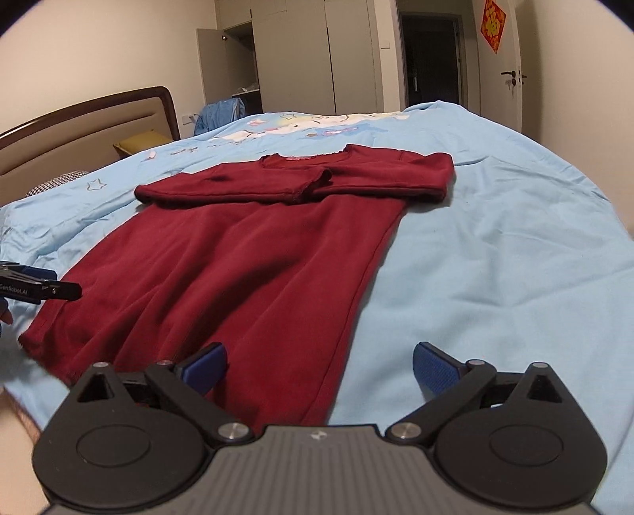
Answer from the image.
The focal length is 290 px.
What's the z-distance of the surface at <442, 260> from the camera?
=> 0.23 m
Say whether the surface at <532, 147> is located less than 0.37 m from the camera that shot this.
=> no
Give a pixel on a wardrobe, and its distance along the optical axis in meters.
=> <301, 60>, 2.41 m
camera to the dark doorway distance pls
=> 3.15 m
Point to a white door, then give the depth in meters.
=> <503, 71>, 1.53 m
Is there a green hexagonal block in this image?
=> no
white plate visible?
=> no
